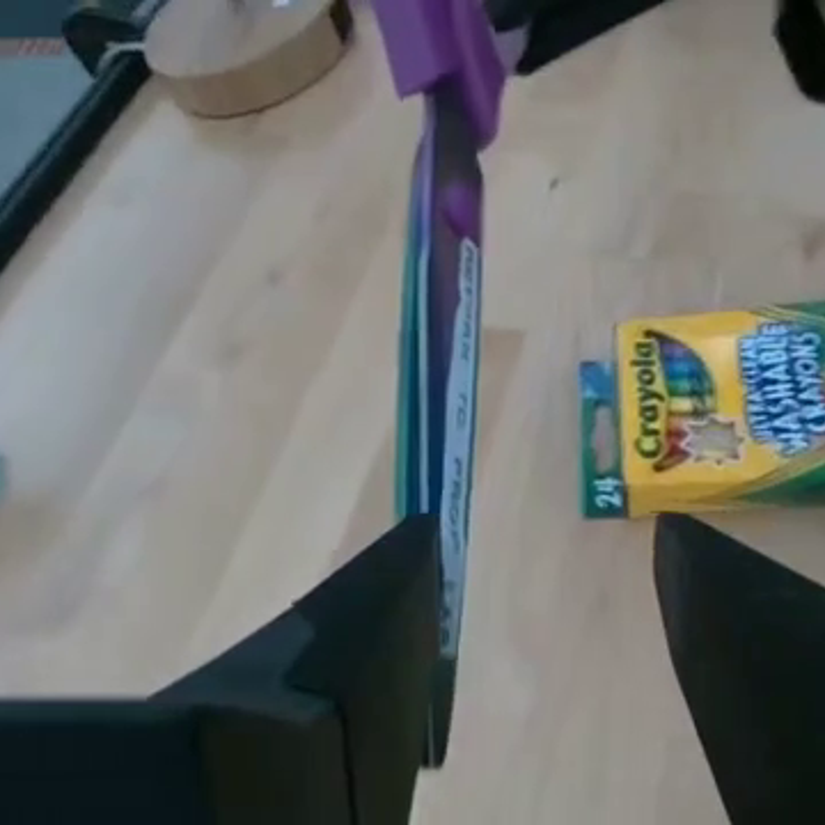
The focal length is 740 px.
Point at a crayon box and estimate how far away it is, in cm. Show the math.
Position in the image: (748, 413)
Endpoints: (746, 313), (755, 505)
Span in pixels = √((755 − 746)² + (505 − 313)²) = 192 px
Actual span ≈ 7.2 cm
Distance = focal length × actual span / span in pixels = 740 × 7.2 / 192 = 27.8 cm
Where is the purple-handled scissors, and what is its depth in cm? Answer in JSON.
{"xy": [443, 248], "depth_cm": 12.2}
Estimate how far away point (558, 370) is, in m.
0.32
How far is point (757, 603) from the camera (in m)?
0.07
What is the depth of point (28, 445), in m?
0.38
